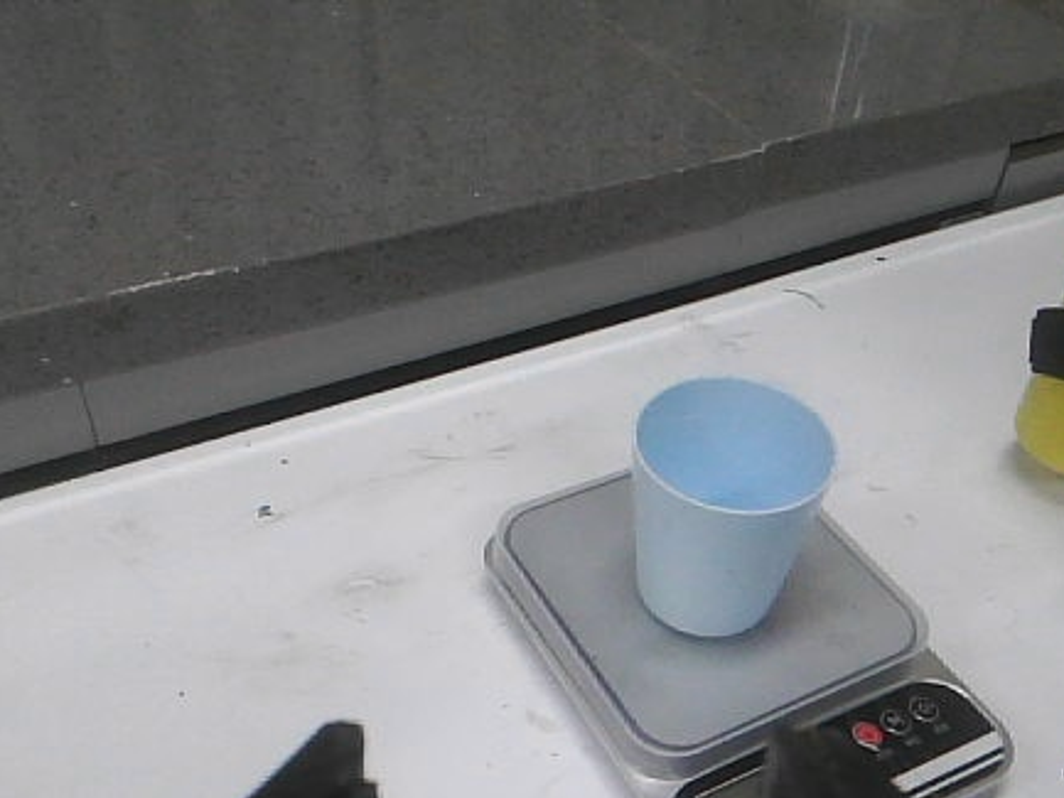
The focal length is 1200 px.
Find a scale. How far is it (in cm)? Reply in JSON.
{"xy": [686, 710], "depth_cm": 45.4}
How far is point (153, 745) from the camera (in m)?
0.47
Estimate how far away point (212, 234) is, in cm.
55.9
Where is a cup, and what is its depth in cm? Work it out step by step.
Location: (735, 460)
Endpoints: (733, 379), (733, 634)
Apparent span = 634 - 379 = 255 px
Physical span ~ 9.9 cm
Distance from the camera = focal length * physical span / apparent span = 1200 * 9.9 / 255 = 46.6 cm
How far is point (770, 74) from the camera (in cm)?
71.0
